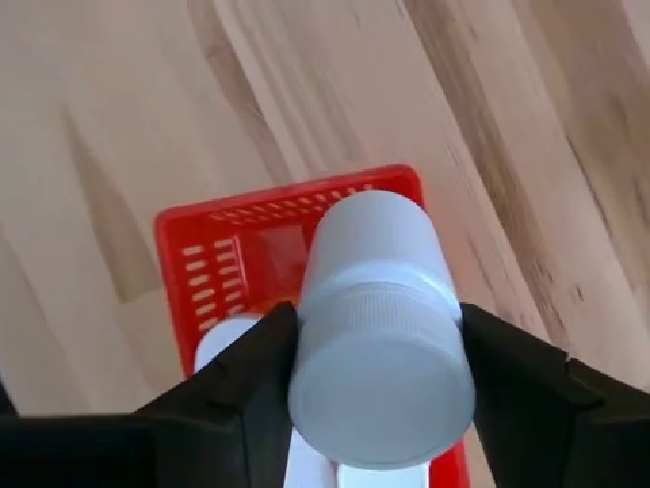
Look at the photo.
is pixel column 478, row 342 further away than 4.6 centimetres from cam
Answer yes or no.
Yes
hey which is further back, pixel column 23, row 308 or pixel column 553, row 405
Pixel column 23, row 308
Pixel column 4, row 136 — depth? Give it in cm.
About 26.3 centimetres
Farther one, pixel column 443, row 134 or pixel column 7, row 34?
Pixel column 7, row 34
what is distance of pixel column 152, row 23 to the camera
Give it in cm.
About 23.9 centimetres
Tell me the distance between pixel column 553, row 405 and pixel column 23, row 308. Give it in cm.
About 30.4 centimetres
